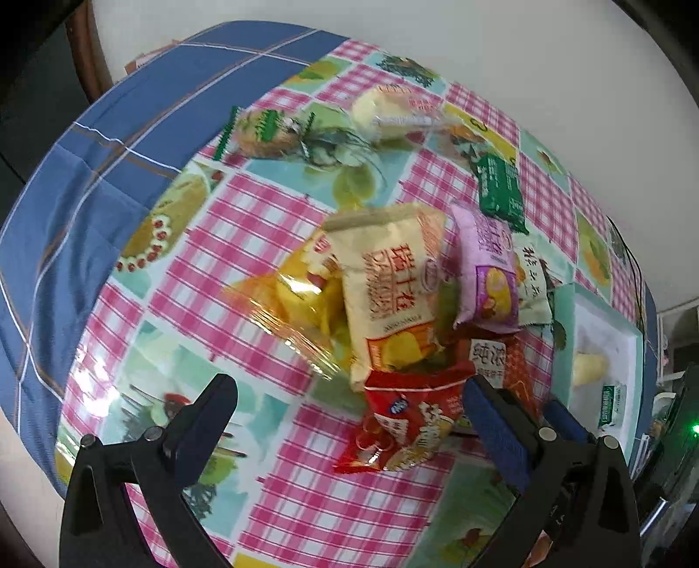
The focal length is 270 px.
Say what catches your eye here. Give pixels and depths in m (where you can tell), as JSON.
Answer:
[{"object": "crumpled red snack bag", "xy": [406, 420], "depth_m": 0.120}, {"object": "beige roll-cake bag", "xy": [389, 280], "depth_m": 0.117}, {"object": "blue plaid cloth", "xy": [79, 210]}]

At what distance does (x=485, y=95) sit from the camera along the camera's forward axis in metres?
0.290

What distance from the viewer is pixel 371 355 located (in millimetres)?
140

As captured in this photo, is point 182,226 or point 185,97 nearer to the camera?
point 182,226

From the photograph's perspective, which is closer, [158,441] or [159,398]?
[158,441]

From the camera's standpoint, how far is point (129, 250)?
0.487 feet

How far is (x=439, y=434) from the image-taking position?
12.3 cm

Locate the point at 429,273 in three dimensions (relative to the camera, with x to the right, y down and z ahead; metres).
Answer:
(0.038, -0.012, 0.120)

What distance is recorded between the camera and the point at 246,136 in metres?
0.169

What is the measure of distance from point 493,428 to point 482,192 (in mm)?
221

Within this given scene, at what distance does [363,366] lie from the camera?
0.152 meters

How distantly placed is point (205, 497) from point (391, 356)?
0.502 ft

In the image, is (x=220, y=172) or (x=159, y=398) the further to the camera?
(x=220, y=172)

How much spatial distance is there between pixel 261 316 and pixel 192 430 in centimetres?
8.1

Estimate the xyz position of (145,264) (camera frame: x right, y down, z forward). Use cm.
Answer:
(-14.4, -2.5, 15.0)

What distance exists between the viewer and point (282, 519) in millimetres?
128

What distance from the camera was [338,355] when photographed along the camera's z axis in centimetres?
16.5

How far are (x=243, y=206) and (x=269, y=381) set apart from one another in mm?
123
